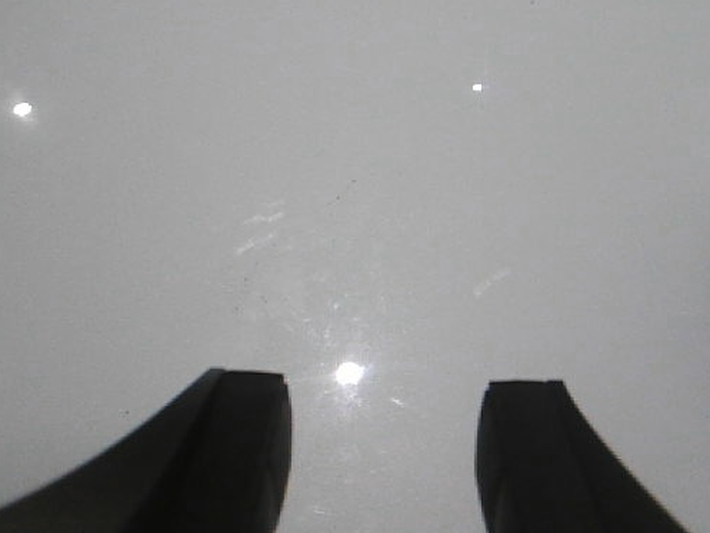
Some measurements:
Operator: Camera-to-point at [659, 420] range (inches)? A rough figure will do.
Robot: The point at [659, 420] sits about 13 inches away.
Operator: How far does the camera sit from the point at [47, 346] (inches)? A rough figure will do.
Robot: Estimated at 15 inches.
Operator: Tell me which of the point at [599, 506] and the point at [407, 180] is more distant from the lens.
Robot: That would be the point at [407, 180].
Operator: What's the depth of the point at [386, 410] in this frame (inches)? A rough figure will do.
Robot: Depth: 14 inches.
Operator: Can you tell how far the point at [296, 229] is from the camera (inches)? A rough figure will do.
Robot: I'd say 17 inches.
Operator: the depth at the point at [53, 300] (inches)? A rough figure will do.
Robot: That's 16 inches.
